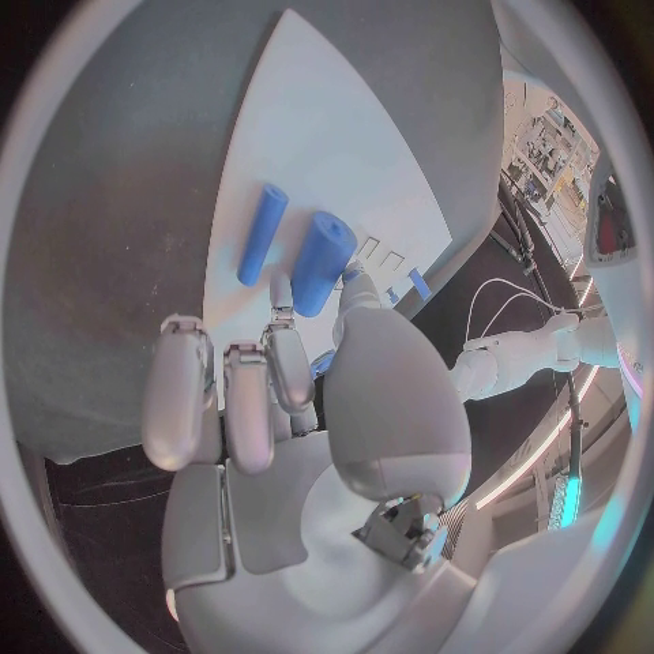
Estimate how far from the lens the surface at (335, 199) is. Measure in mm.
113
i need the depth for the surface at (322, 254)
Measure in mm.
109
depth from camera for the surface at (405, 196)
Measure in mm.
144
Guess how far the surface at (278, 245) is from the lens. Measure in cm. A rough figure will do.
12
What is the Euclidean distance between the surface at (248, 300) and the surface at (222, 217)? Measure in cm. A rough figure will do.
7
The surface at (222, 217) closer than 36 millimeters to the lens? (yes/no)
no
